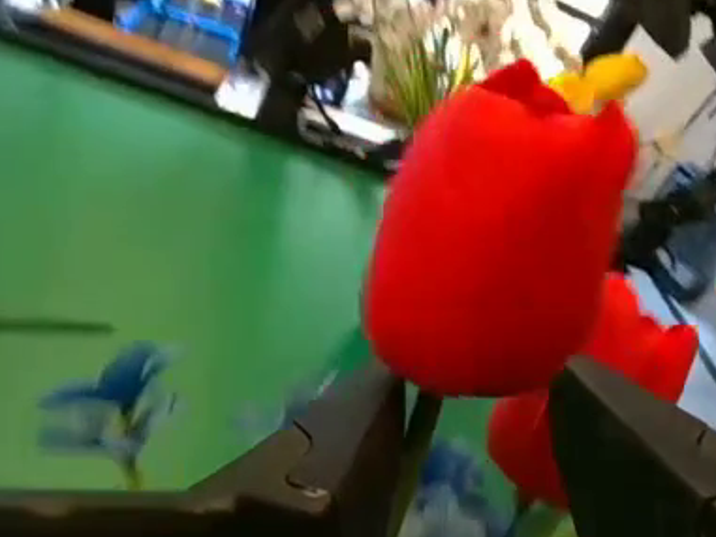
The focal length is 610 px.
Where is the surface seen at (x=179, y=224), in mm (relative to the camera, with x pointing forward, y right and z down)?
(635, -178, -45)

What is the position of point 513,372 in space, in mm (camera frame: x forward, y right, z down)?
(80, 21, 14)

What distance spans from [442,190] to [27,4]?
3.122 feet

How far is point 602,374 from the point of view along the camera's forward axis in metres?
0.09

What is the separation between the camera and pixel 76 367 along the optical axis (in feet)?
1.53

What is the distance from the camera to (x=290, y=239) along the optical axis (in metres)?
0.69

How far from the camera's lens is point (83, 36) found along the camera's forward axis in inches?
33.03

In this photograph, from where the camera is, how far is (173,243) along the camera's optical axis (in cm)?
60.9

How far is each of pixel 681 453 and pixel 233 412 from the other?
1.472 feet

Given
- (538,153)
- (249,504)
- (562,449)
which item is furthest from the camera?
(562,449)

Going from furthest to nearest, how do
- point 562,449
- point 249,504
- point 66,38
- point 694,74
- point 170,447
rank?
1. point 694,74
2. point 66,38
3. point 170,447
4. point 562,449
5. point 249,504

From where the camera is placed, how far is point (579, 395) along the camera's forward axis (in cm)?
8.7

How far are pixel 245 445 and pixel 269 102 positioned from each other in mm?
547

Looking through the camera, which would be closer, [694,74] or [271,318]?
[271,318]

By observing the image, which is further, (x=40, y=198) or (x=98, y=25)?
(x=98, y=25)

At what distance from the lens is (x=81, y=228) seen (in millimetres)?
579

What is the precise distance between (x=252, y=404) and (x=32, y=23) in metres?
0.62

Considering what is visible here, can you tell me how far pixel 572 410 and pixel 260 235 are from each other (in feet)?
1.96

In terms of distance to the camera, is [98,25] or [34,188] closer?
[34,188]

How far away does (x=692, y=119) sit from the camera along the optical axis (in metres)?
3.19

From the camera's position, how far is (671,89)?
314.3 centimetres

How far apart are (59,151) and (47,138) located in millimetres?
23

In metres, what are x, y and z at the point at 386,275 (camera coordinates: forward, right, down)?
(0.085, 0.004, 0.001)
